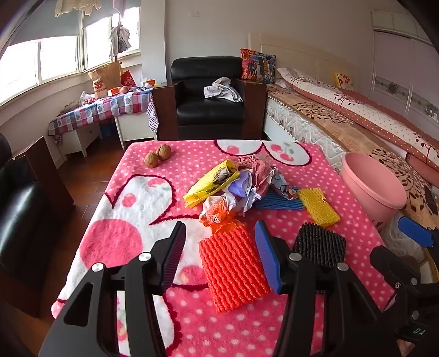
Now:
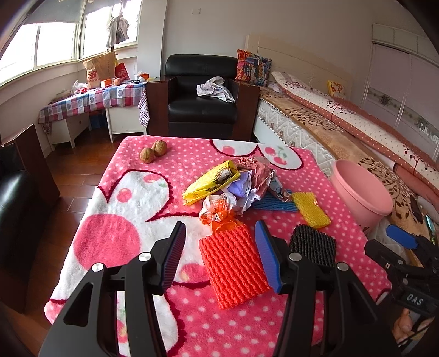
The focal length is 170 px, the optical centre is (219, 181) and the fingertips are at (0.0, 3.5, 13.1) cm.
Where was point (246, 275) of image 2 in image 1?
[243, 278]
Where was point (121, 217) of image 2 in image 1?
[125, 221]
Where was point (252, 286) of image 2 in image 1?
[248, 290]
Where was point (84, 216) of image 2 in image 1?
[91, 222]
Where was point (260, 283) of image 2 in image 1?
[257, 287]
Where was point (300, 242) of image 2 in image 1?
[306, 242]
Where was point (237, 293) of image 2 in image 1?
[233, 297]
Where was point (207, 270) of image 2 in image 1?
[205, 272]
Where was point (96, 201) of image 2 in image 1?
[102, 207]
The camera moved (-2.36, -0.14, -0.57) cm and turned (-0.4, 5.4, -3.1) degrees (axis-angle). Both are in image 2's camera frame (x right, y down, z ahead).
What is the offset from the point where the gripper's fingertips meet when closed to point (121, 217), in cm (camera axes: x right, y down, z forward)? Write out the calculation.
Same point in image 1: (125, 221)
Lens distortion: large, but it has little effect on this depth
Corrected for the turn = (125, 221) rotated by (0.4, -5.4, 3.1) degrees = (101, 216)
Disparity in x = 101 - 121 = -20 px
Pixels from centre = 101 - 219 = -118 px
Depth = (focal length · move right - pixels from centre · move ahead) / disparity = (170 · (-2.36) - (-118) · (-0.57)) / (-20) = (-401.2 - 67.26) / (-20) = -468.46 / (-20) = 23.4 cm
Right of the camera ≈ -15.9 cm
Down from the camera ≈ 5.8 cm
From the fingertips = (right, down, depth) - fingertips = (-15.9, 5.8, 23.4) - (0.0, 3.5, 13.1) = (-15.9, 2.3, 10.3) cm
Between the fingers? no
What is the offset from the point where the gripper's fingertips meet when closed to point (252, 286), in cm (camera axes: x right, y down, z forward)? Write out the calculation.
Same point in image 1: (248, 290)
Lens distortion: large, but it has little effect on this depth
Corrected for the turn = (248, 290) rotated by (0.4, -5.4, 3.1) degrees = (226, 288)
Disparity in x = 226 - 252 = -26 px
Pixels from centre = 226 - 219 = 7 px
Depth = (focal length · move right - pixels from centre · move ahead) / disparity = (170 · (-2.36) - 7 · (-0.57)) / (-26) = (-401.2 - (-3.99)) / (-26) = -397.21 / (-26) = 15.3 cm
Right of the camera ≈ 3.4 cm
Down from the camera ≈ 11.3 cm
From the fingertips = (right, down, depth) - fingertips = (3.4, 11.3, 15.3) - (0.0, 3.5, 13.1) = (3.4, 7.8, 2.2) cm
Between the fingers? no
